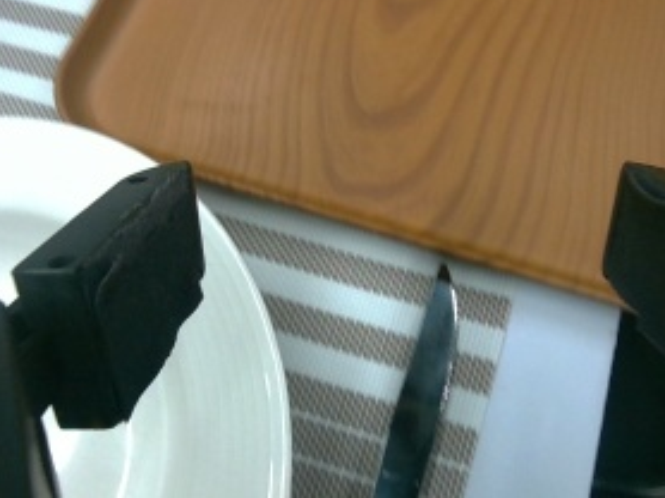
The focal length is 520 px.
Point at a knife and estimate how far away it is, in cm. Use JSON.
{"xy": [419, 391], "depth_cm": 17.0}
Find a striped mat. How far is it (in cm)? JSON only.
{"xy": [364, 329], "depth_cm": 18.1}
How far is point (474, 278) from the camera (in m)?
0.18
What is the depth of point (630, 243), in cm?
8.9
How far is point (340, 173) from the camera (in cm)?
19.6
